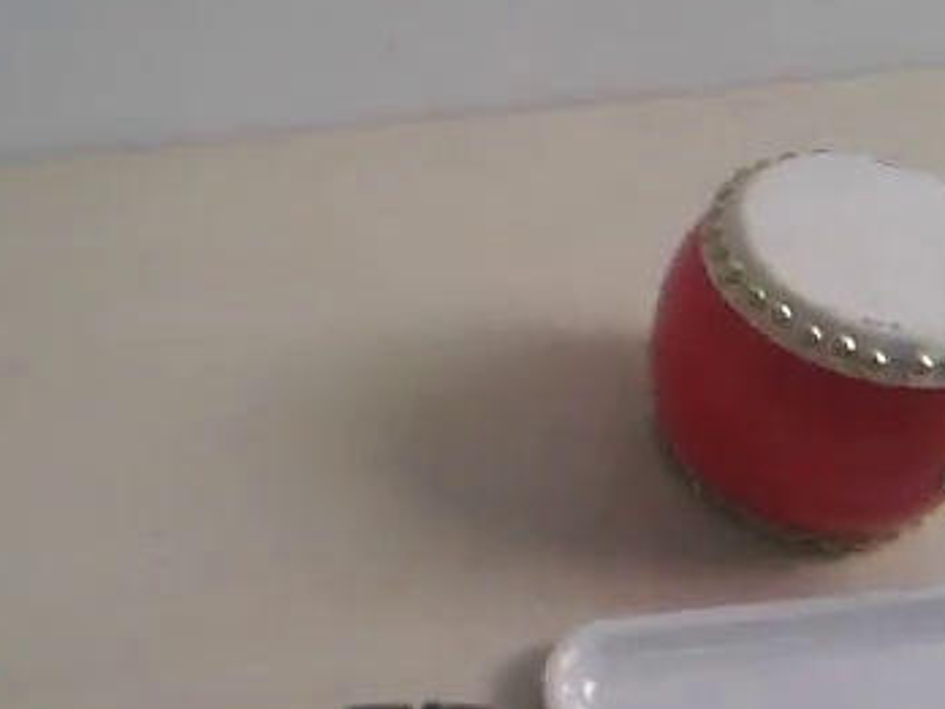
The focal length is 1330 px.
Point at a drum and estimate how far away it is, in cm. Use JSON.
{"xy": [851, 311], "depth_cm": 45.2}
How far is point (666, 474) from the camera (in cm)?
53.9
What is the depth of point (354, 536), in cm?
50.5
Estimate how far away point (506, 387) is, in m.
0.565
